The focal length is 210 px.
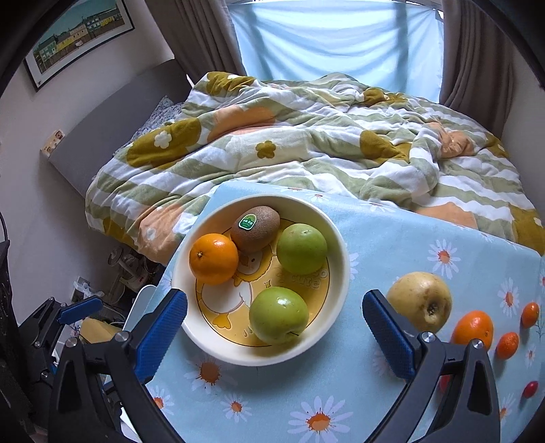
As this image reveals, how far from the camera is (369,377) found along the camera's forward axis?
0.514 ft

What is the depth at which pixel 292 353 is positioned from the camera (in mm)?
159

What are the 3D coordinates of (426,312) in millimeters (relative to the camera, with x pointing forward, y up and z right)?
(131, -67, 129)

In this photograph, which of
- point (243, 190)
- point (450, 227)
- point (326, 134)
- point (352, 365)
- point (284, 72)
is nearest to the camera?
point (352, 365)

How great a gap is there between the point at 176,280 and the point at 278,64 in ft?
4.80

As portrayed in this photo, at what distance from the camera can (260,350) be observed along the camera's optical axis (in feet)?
0.60

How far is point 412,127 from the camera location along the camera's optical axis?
1.912 ft

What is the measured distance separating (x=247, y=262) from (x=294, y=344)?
0.374ft

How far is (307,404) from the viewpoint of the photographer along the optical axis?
0.509ft

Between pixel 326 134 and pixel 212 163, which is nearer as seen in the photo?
pixel 326 134

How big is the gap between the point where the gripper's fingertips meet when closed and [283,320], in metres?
0.04

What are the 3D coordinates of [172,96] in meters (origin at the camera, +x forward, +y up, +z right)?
(1.069, 0.906, -0.664)

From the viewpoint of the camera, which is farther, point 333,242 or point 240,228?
point 240,228

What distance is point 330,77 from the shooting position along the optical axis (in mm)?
869

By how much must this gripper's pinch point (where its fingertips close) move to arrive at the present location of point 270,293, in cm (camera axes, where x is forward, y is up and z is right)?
(4.4, -1.6, -0.2)

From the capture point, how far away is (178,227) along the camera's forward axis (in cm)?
57.2

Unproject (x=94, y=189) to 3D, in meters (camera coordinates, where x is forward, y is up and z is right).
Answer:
(0.648, 0.184, -0.769)

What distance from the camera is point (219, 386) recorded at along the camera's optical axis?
7.10 inches

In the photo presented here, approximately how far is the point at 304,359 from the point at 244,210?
191mm

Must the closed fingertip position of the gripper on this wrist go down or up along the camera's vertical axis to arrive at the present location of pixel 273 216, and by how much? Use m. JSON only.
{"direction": "up", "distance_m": 0.055}

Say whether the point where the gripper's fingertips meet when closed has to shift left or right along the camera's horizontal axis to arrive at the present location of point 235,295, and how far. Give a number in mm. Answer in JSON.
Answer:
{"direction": "left", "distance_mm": 44}

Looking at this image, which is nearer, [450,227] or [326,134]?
[450,227]

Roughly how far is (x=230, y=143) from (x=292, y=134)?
21.1 centimetres

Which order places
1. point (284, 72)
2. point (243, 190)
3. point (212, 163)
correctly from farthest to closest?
point (284, 72)
point (212, 163)
point (243, 190)

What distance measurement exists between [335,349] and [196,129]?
0.80m

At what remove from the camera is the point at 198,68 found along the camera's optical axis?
3.379 feet

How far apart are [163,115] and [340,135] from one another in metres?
0.99
